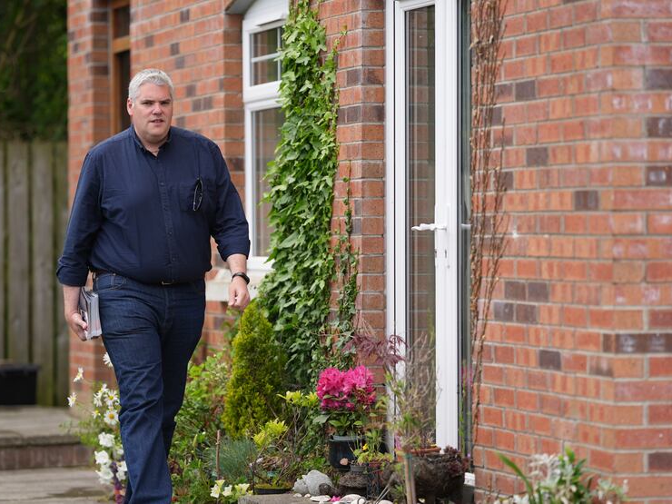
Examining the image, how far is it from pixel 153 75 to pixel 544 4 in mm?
1990

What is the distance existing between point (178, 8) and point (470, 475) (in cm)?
612

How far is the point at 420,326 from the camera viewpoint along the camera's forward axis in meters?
12.0

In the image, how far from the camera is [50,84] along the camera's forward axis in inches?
1077

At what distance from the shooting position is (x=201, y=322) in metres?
11.1

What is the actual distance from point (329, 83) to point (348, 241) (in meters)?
0.84

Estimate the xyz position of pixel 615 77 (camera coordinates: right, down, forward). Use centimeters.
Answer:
(100, -62, 891)

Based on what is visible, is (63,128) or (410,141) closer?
(410,141)

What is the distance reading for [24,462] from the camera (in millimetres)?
16932

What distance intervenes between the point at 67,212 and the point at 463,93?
413 inches

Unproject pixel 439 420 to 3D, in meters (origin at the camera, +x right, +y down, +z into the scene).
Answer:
(0.48, 0.78, 11.54)

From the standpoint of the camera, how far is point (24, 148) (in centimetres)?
2121

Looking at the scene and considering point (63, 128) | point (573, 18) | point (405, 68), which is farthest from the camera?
point (63, 128)

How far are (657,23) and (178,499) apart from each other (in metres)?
4.77

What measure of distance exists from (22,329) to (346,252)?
9.22 m

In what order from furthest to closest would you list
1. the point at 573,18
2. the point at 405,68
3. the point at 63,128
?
the point at 63,128
the point at 405,68
the point at 573,18

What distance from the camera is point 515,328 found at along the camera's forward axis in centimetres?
999

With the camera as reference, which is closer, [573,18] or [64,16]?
[573,18]

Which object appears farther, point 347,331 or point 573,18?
point 347,331

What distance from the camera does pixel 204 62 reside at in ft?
51.9

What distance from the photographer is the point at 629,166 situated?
8.93 m

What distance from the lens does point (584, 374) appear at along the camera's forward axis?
30.3 ft

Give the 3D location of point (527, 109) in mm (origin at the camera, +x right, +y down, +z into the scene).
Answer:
(754, -562, 9798)
